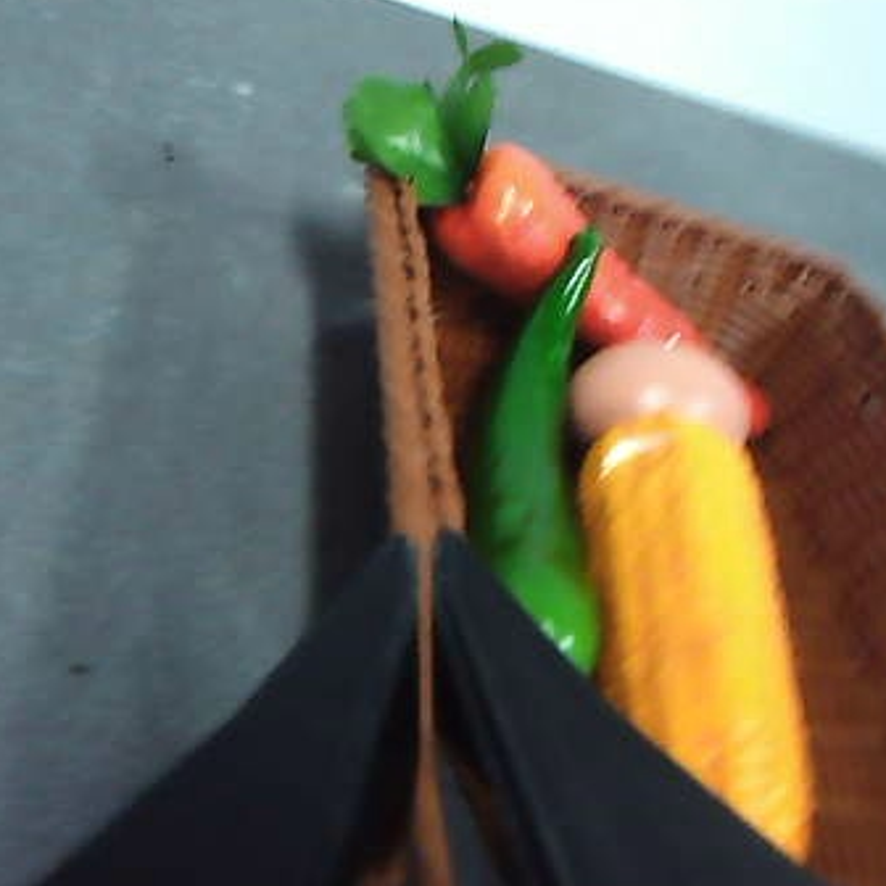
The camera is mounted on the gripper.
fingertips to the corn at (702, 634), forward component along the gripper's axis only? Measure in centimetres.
~11.4 cm
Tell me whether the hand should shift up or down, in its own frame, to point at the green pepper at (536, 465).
down
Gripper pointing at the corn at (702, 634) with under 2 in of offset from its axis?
no
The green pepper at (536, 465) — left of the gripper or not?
no
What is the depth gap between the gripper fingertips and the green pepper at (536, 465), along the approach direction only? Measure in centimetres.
~16.9 cm
